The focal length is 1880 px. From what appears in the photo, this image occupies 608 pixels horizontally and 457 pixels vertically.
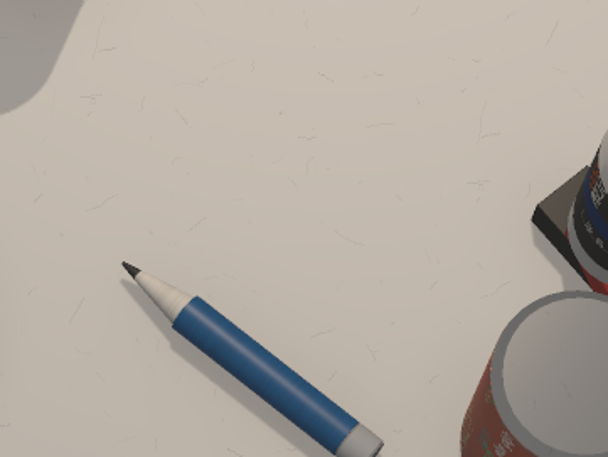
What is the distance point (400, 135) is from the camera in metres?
0.828

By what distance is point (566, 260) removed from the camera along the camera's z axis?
0.810 metres

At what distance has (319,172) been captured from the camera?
822 mm

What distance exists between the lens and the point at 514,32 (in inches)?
33.24

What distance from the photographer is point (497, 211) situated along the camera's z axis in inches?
32.18

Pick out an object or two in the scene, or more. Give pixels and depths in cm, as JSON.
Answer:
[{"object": "can", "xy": [563, 405], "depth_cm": 66.5}, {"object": "marker", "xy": [263, 373], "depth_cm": 77.5}]

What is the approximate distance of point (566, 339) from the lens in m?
0.673

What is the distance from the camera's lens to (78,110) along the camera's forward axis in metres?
0.829
